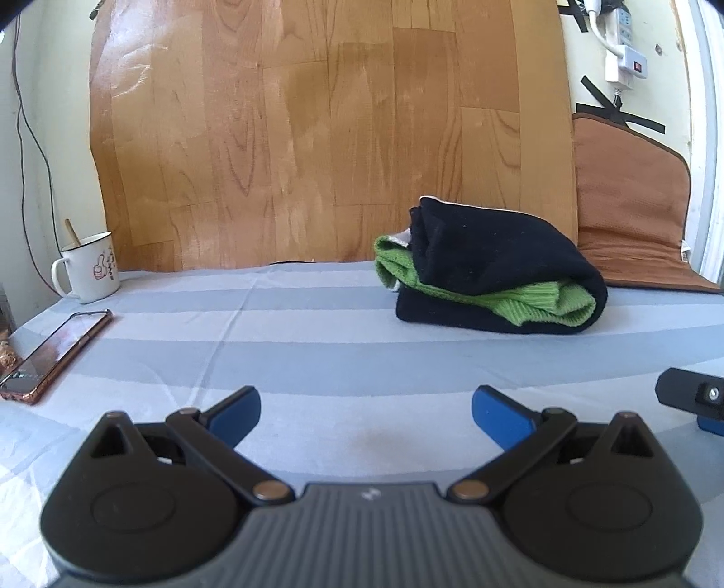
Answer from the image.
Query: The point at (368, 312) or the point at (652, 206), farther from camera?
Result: point at (652, 206)
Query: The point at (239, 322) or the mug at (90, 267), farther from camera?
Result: mug at (90, 267)
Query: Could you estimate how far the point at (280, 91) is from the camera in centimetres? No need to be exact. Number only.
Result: 37
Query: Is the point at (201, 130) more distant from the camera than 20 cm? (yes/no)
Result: Yes.
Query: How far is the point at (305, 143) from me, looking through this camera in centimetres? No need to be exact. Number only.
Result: 41
